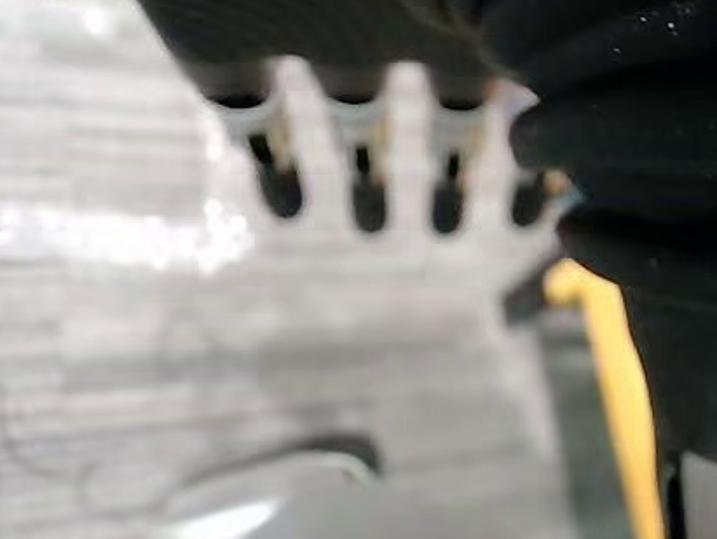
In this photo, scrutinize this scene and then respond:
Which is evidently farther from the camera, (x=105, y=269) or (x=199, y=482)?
(x=105, y=269)

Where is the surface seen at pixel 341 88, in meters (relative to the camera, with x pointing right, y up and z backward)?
(-0.003, 0.036, -0.112)

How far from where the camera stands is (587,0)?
5.3cm

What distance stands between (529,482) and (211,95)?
0.509m

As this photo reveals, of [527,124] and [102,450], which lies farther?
[102,450]

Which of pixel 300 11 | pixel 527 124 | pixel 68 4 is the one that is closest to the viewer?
pixel 527 124

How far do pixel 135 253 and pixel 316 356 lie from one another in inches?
7.79

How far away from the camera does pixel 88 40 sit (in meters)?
0.592

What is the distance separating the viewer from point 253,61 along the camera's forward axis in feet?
0.336

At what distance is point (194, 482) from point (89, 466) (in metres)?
0.085

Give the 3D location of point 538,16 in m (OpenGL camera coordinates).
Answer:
(0.019, 0.026, -0.058)

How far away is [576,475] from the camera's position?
524 mm

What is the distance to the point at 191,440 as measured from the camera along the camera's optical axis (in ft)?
1.497

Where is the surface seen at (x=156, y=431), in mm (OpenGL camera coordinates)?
(-177, -143, -453)

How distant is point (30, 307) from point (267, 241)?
8.58 inches

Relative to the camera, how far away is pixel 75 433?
0.439 metres

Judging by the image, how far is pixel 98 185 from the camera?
0.532 meters

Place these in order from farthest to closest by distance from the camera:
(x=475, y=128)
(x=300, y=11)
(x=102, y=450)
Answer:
(x=102, y=450), (x=475, y=128), (x=300, y=11)

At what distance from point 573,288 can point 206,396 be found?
35.2cm

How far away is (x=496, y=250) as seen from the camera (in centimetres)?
61.1

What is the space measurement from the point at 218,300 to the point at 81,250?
0.131 m

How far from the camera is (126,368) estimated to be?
470 millimetres

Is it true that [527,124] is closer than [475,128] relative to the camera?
Yes
